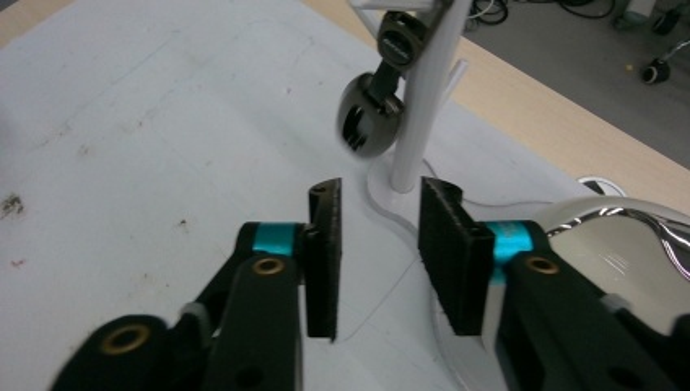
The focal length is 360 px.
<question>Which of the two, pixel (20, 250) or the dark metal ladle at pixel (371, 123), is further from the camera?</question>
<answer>Farther: pixel (20, 250)</answer>
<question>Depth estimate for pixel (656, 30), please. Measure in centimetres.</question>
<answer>About 112.1 cm from the camera.</answer>
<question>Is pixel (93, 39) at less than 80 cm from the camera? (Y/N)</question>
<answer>Y</answer>
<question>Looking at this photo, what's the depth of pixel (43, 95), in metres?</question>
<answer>I'd estimate 0.352 m.</answer>
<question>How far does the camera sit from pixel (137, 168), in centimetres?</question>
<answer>It's 31.6 cm away.</answer>
